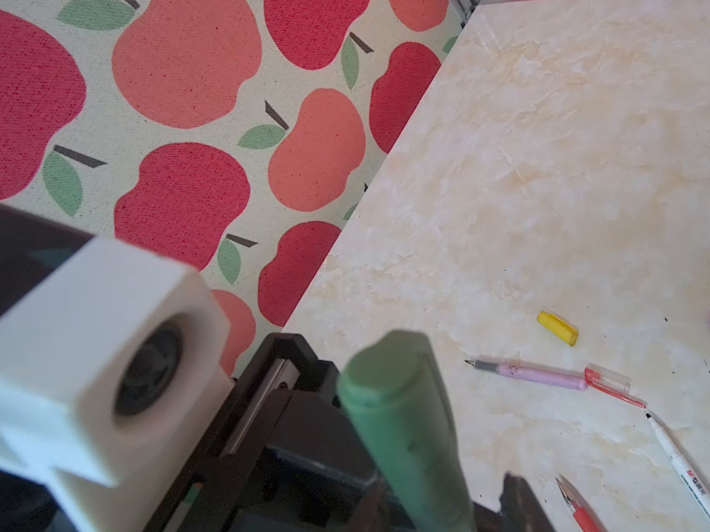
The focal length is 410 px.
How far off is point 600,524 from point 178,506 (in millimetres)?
293

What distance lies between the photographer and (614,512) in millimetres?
266

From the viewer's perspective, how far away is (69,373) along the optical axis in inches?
2.88

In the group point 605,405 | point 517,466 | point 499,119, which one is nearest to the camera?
point 605,405

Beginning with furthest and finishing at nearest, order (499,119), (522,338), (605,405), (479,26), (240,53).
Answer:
(479,26) > (240,53) > (499,119) > (522,338) > (605,405)

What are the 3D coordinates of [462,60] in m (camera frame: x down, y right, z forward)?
(-0.303, 0.172, 0.619)

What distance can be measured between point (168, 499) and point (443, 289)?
374mm

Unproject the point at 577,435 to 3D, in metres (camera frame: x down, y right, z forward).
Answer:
(0.131, 0.183, 0.304)

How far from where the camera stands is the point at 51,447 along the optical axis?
0.081 meters

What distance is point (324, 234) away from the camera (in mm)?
729

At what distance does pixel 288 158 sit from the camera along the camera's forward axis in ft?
2.160

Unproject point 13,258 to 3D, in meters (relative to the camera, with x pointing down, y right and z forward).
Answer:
(-0.001, -0.058, 0.087)

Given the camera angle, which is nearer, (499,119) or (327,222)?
(499,119)

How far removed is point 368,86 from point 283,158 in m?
0.181

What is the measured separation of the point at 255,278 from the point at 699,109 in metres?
0.621

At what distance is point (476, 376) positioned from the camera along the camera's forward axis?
0.394m

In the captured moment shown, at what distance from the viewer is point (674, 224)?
30.4cm

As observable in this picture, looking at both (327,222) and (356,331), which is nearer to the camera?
(356,331)

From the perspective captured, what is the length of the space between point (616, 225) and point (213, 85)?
20.38 inches

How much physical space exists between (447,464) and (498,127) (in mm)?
506

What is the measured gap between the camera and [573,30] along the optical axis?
0.476 meters

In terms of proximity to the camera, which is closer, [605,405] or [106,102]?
[605,405]

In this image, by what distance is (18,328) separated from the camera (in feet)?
0.255
